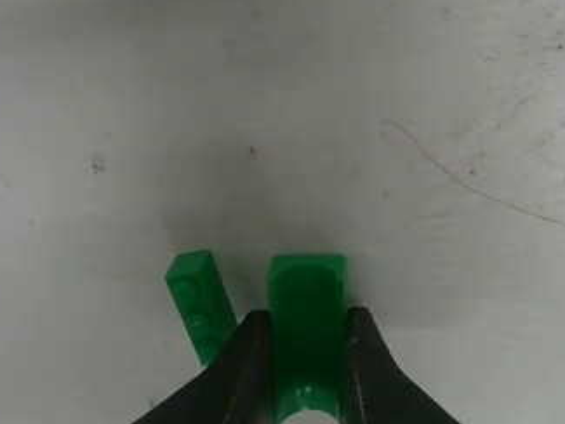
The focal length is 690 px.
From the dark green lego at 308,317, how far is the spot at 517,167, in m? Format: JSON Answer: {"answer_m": 0.051}
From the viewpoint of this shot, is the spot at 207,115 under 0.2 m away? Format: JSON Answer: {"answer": true}
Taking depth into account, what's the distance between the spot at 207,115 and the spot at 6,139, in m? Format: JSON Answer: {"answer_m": 0.044}
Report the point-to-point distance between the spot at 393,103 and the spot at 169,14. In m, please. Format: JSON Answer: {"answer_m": 0.045}
